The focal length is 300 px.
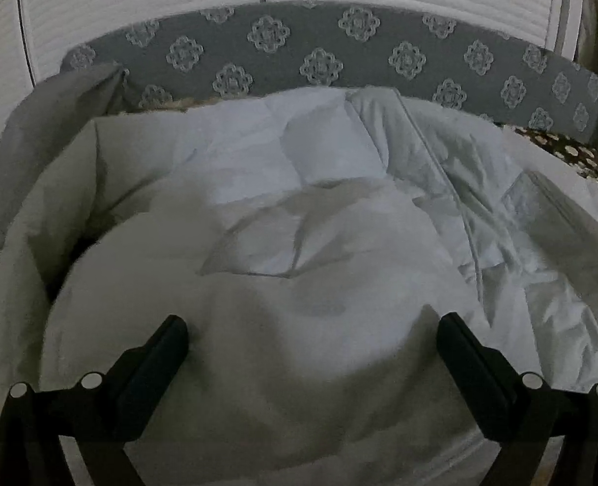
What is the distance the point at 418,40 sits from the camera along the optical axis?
508 mm

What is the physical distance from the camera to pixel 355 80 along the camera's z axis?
56.4 centimetres

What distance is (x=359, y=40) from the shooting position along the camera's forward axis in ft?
1.70

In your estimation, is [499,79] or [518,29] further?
[518,29]

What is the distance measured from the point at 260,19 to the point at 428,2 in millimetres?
522

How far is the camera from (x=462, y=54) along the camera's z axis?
1.681 feet

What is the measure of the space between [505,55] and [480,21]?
28.4cm

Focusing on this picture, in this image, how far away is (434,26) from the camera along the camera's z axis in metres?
0.49

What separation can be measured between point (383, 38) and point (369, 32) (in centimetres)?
3.1

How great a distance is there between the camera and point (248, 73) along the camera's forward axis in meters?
0.56

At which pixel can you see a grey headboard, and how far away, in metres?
(311, 51), 0.535 metres

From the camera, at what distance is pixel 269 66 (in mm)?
552

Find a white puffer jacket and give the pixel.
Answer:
[311,224]

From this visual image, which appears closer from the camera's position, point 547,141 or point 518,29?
point 547,141

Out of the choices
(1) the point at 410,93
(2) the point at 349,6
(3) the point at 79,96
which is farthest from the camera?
(1) the point at 410,93

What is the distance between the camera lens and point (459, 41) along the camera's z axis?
0.50 metres

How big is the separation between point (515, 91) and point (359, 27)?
1.349ft

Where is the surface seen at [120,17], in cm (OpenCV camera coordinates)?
(-58.2, -70.6, 63.5)

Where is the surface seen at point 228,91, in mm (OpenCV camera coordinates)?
(-152, -320, 577)
